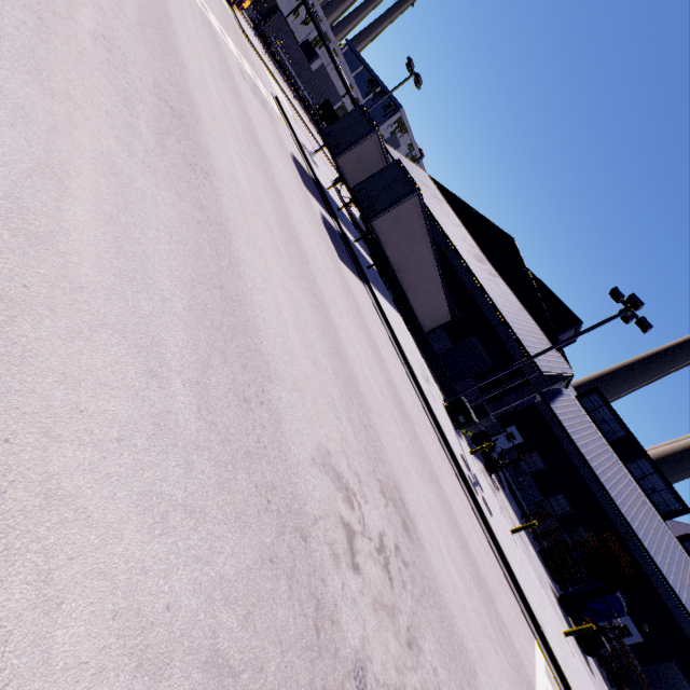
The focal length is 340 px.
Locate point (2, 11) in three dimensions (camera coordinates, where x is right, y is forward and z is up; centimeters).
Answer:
(-412, 415, 402)

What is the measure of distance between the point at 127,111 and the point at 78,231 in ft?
11.4

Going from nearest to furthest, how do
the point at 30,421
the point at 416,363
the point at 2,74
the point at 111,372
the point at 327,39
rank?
the point at 30,421, the point at 111,372, the point at 2,74, the point at 416,363, the point at 327,39

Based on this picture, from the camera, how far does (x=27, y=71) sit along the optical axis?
398cm

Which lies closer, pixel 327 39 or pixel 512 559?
pixel 512 559

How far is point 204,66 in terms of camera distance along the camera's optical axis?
38.9 ft

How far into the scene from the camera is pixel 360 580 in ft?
14.8

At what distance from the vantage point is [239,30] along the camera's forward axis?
103ft

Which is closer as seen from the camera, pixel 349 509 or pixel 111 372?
pixel 111 372

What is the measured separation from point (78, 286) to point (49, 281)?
0.23 metres

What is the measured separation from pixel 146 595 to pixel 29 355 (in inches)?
73.4

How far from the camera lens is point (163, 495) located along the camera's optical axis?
279cm

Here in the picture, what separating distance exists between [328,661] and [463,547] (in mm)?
7052

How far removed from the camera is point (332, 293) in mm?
11039

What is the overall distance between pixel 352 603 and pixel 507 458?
2752 centimetres

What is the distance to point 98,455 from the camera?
8.29 ft

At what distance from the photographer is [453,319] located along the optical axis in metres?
29.8

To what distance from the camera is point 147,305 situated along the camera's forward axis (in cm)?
372

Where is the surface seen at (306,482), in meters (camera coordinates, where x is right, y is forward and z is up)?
(-0.51, 4.58, -1.83)

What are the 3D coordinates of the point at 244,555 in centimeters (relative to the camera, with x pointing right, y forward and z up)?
(-92, 316, -193)

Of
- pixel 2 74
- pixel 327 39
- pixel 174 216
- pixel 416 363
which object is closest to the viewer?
pixel 2 74

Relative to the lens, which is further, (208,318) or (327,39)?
(327,39)

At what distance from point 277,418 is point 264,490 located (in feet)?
3.62
